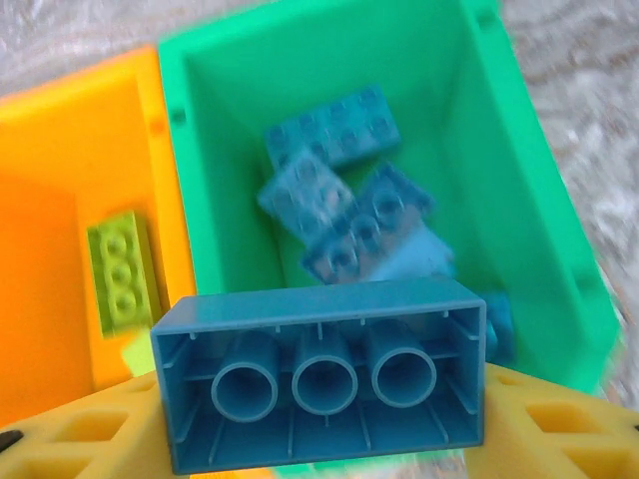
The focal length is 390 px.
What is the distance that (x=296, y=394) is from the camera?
0.071m

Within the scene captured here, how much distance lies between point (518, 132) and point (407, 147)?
0.273ft

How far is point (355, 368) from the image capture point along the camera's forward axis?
8.0 cm

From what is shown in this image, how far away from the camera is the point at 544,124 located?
193mm

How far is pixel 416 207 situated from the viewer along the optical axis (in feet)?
0.574

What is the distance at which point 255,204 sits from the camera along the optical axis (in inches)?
7.32

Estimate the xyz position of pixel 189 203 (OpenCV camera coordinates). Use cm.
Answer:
(-4.6, -1.3, 13.7)

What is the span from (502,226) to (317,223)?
0.076m

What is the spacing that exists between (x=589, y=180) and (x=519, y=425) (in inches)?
6.46

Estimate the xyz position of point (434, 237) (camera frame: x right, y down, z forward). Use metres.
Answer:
(0.047, -0.001, 0.162)

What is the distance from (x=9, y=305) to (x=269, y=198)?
0.133m

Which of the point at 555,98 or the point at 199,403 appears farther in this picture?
the point at 555,98

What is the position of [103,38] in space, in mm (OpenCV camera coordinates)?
(-145, -135, 257)

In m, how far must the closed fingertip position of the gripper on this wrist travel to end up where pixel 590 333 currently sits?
0.077

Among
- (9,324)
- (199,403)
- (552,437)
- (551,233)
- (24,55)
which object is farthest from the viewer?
(24,55)

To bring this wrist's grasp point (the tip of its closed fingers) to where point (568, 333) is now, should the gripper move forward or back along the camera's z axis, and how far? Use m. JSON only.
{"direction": "forward", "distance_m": 0.023}

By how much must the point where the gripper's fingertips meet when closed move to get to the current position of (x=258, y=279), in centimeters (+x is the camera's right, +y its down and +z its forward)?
(-2.7, -1.9, 6.9)

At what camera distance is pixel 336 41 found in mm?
156

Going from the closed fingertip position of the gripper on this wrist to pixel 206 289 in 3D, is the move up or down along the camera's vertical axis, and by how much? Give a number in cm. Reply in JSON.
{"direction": "up", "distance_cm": 1.9}

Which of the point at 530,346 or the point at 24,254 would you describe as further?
the point at 24,254

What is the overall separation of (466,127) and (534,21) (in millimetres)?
99

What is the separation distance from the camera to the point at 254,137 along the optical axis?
20.4 centimetres

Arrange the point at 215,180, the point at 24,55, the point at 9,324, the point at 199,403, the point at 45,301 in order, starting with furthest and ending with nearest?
the point at 24,55, the point at 45,301, the point at 9,324, the point at 215,180, the point at 199,403

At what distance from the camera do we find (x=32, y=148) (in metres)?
0.182

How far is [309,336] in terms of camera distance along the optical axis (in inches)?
3.00

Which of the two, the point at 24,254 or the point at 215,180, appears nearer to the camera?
the point at 215,180

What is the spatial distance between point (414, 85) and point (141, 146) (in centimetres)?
14.2
